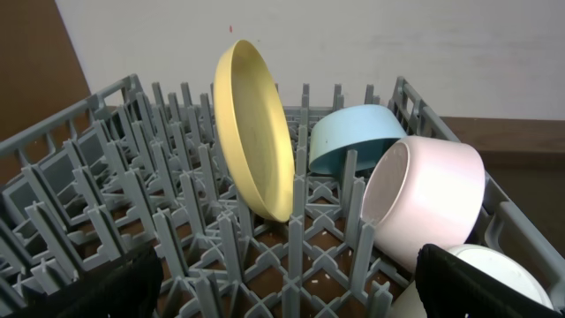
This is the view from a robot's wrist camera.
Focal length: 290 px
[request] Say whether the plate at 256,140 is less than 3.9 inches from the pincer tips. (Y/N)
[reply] N
